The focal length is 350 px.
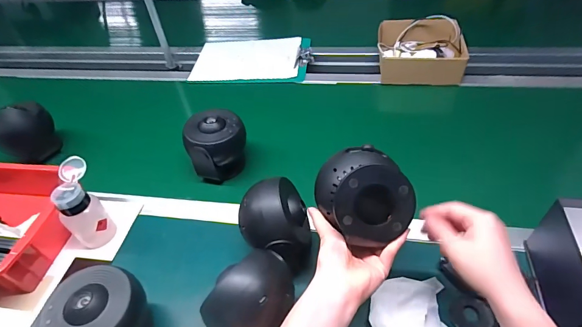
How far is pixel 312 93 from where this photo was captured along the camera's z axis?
0.906 metres

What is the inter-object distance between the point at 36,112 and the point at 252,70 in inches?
19.60

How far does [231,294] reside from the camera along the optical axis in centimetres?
39.6

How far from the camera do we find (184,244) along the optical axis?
0.587 m

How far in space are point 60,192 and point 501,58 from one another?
1203mm

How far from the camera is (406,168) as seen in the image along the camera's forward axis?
986 mm

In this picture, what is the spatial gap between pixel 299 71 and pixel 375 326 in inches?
25.51

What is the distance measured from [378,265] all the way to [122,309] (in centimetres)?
31.2

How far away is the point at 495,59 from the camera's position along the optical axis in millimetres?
1105

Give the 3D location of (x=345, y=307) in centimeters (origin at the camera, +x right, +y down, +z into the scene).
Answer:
(5.7, 15.1, 36.8)

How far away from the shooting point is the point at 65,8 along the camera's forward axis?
1.461 metres

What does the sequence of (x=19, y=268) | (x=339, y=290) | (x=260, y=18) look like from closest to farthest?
(x=339, y=290) < (x=19, y=268) < (x=260, y=18)

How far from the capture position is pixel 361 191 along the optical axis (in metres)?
0.398

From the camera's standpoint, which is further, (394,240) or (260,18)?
(260,18)

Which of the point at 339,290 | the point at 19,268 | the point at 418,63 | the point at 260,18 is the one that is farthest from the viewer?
the point at 260,18

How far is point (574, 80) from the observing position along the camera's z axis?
32.63 inches

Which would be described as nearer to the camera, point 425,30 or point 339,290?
point 339,290

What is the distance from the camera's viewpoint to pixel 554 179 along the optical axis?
3.553 ft

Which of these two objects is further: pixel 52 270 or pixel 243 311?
pixel 52 270

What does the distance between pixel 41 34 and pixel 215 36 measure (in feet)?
2.992

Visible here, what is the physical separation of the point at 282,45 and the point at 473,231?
79.7 centimetres

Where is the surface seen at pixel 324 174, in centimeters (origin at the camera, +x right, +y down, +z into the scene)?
(4.3, 1.4, 44.8)

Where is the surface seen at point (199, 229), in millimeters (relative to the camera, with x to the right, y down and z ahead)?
(-155, 112, 600)
